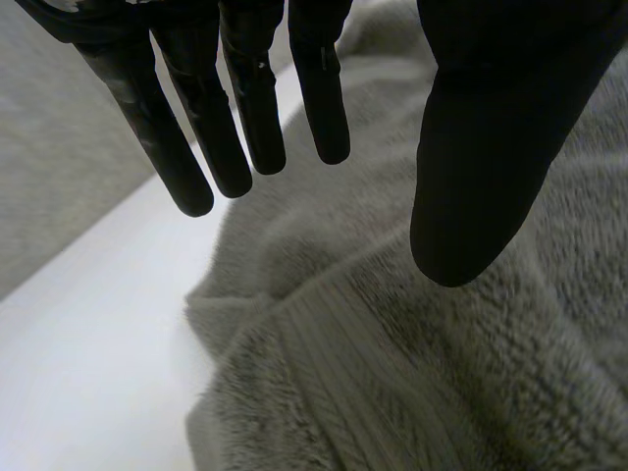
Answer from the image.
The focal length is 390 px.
(1) The spot at (111,306) is how far from the camera in millimetres?
Solution: 352
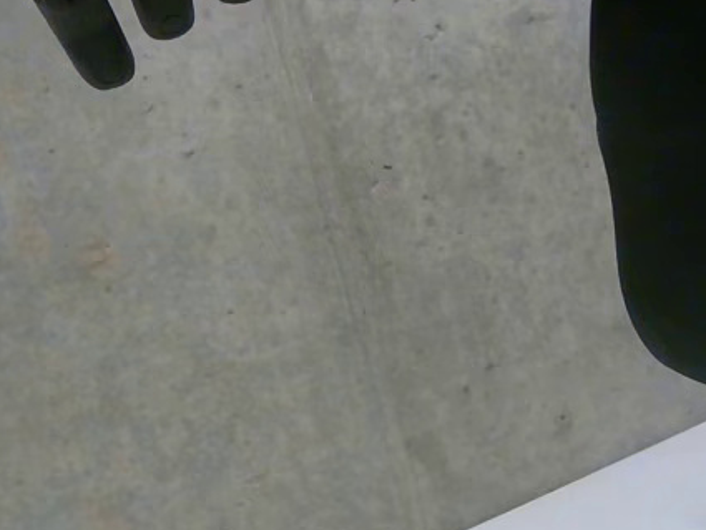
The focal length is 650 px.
(2) The spot at (344,218) is how far from the camera in millimetres?
Solution: 726
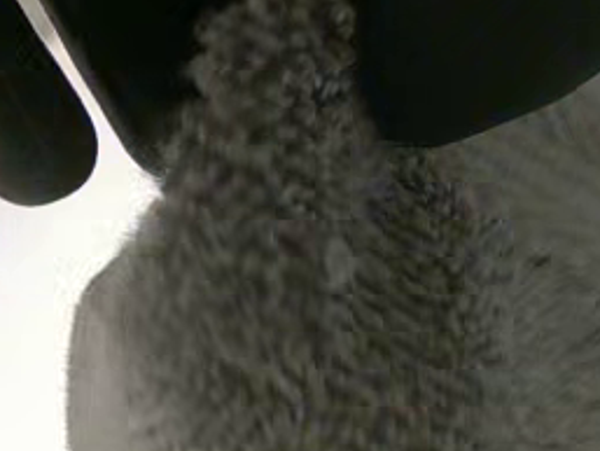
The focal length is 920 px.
(3) The spot at (120,176) is how far from the camera in millimetres?
Solution: 484
